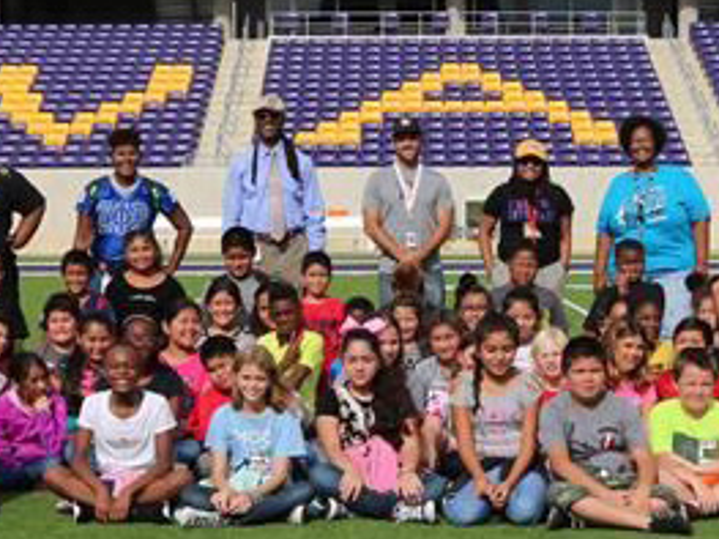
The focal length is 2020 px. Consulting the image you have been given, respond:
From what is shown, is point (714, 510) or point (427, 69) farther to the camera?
point (427, 69)

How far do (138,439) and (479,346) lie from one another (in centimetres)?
155

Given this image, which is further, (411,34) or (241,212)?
(411,34)

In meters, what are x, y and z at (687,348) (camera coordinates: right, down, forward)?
(1.47, 0.35, 8.95)

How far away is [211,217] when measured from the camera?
117 ft

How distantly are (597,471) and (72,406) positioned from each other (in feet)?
8.87

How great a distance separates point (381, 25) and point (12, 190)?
3339cm

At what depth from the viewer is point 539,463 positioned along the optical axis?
8.80 meters

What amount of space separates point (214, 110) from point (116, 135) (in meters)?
29.1

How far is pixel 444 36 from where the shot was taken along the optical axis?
145ft

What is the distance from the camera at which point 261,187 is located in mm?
12303

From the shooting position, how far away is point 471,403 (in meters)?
9.07

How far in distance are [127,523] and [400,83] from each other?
107ft

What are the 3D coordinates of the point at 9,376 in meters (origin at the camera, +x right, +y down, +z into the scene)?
(-1.68, 0.51, 9.77)

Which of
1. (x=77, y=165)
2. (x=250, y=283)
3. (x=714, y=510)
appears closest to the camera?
(x=714, y=510)

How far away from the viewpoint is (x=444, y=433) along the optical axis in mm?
9166

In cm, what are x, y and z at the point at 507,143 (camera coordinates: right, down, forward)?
(276, -235, 3766)

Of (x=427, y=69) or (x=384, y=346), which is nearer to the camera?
(x=384, y=346)

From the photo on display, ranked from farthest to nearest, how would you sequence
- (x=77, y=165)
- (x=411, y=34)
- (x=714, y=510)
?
(x=411, y=34), (x=77, y=165), (x=714, y=510)

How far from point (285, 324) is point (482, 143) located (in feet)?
91.3

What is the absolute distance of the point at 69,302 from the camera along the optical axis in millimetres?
10379

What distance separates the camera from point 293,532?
333 inches

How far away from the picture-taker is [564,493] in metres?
8.47
